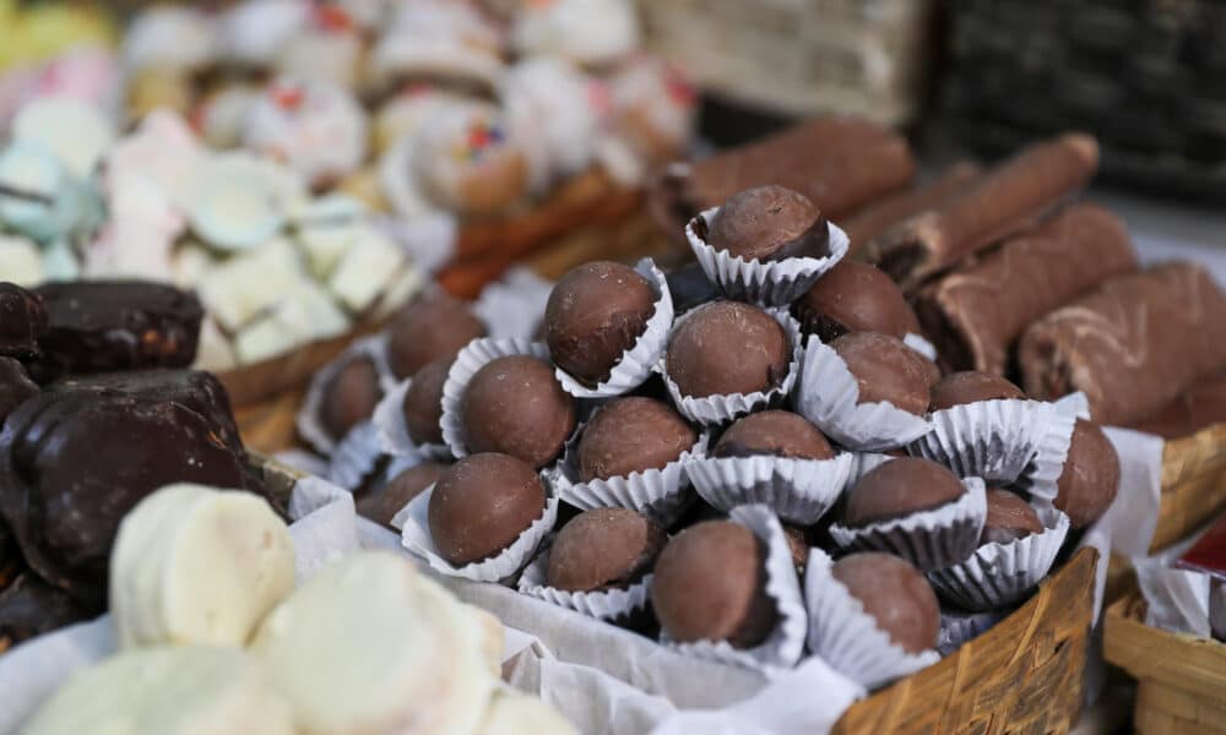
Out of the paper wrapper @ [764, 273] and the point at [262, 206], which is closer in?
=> The paper wrapper @ [764, 273].
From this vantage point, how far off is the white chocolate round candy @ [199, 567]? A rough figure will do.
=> 37 cm.
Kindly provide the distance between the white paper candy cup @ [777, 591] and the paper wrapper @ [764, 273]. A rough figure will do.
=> 9 cm.
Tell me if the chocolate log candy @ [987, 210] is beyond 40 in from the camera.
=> Nope.
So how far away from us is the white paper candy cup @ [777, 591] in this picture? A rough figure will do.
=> 40 cm.
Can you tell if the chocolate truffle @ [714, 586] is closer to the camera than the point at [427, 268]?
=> Yep.
